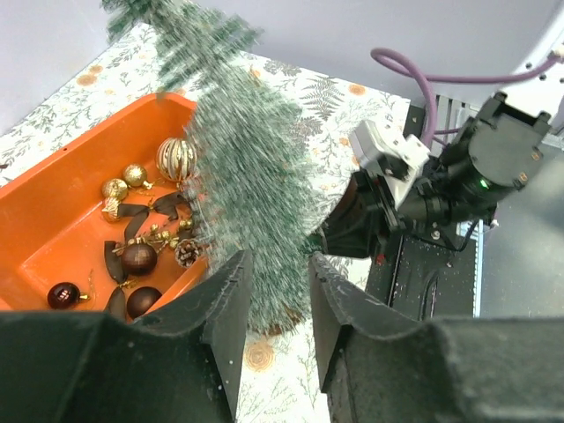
Operator: If someone accidentally deleted half the image and the pine cone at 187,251 survived, which half went, left or right?
Robot: Right.
Operator: Suppose the dark red bauble at 144,297 gets flicked horizontally so it leaves the picture as soon as possible. Does it go left or right?
Robot: Left.
Operator: If detections are sorted by top-left-origin y in ascending order, which comes first, the striped gold bauble at 177,158 or the pine cone?
Robot: The striped gold bauble.
